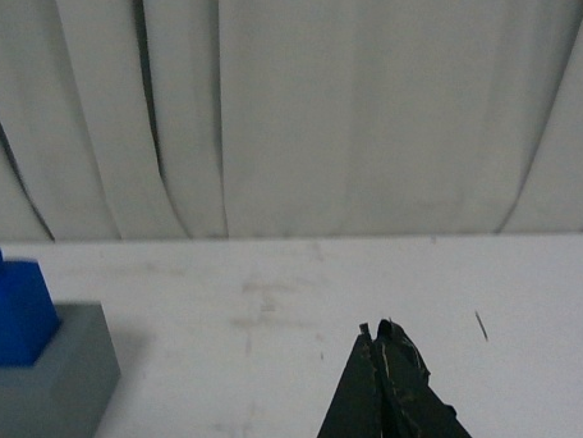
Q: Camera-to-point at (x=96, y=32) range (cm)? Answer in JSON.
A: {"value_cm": 46.9}
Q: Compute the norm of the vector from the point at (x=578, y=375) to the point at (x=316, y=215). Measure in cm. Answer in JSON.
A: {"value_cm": 31.4}
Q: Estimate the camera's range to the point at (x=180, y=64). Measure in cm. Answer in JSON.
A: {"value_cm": 49.1}
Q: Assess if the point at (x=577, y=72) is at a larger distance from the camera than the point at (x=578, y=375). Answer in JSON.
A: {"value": true}
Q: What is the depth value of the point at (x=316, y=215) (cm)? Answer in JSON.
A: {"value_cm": 60.2}
